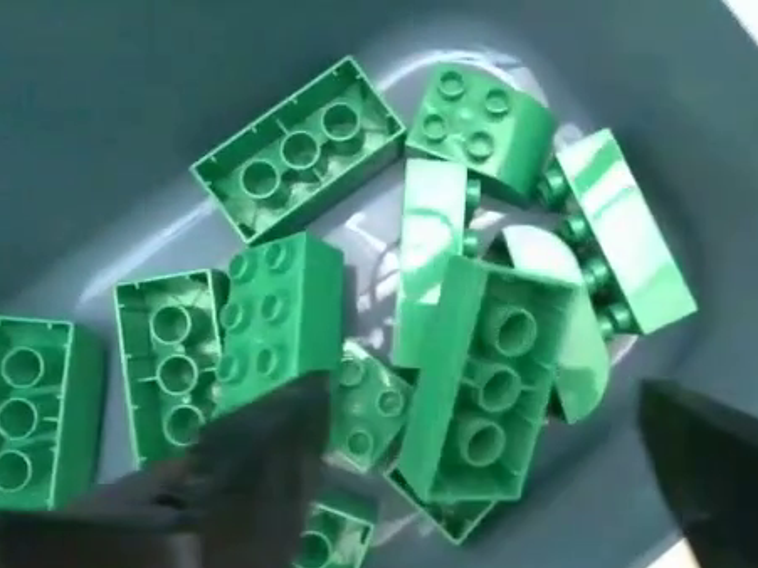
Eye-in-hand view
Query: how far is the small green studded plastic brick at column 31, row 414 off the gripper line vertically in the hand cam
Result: 1.3 inches down
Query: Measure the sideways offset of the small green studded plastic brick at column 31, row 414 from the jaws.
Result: 5.5 inches to the left
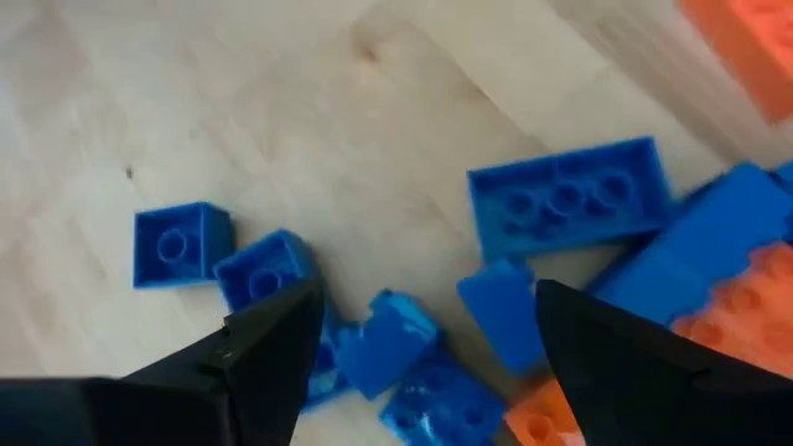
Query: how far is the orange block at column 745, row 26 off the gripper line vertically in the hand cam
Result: 2.9 inches up
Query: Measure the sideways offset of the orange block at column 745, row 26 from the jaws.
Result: 4.5 inches to the right
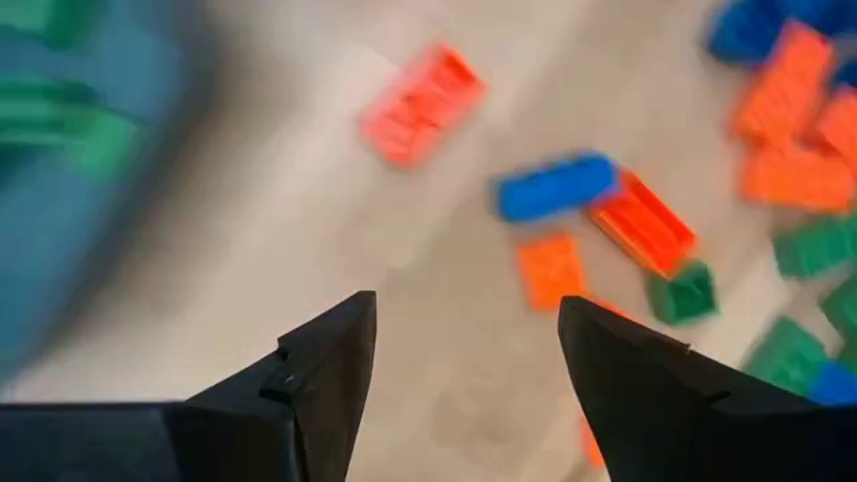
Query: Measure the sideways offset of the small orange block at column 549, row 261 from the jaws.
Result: 2.3 inches to the right
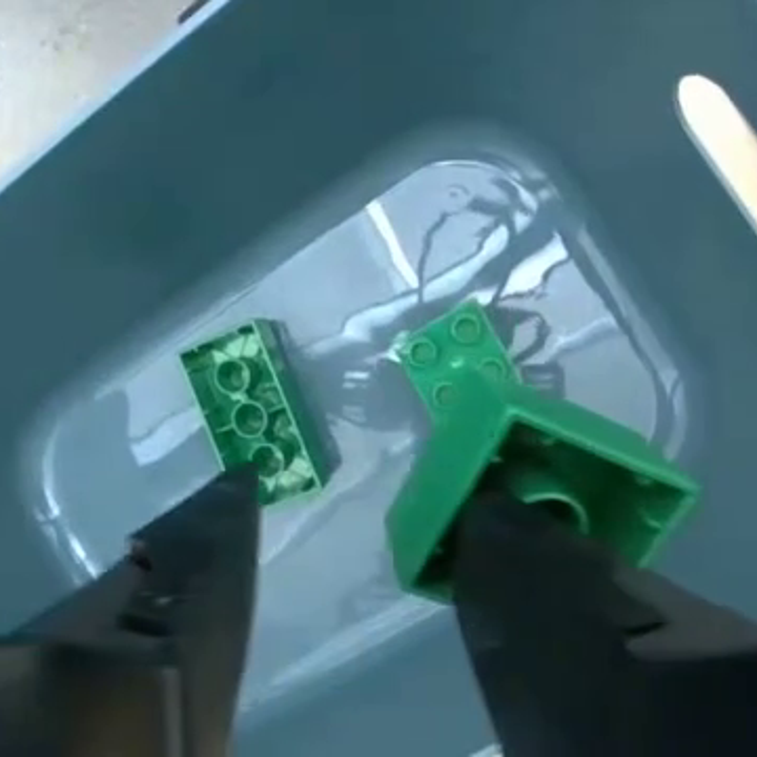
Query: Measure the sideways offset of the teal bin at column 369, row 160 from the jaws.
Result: 0.5 inches to the right
